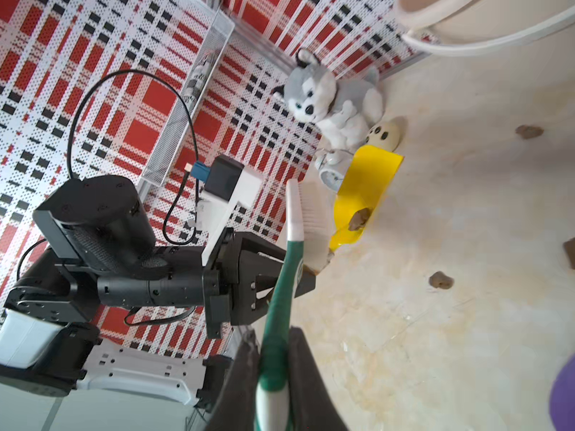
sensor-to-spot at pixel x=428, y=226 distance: 36.3 cm.
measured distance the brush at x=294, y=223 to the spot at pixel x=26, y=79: 78.5 cm.
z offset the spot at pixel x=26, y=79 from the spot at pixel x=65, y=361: 17.3 cm.
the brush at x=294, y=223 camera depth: 15.7 cm.
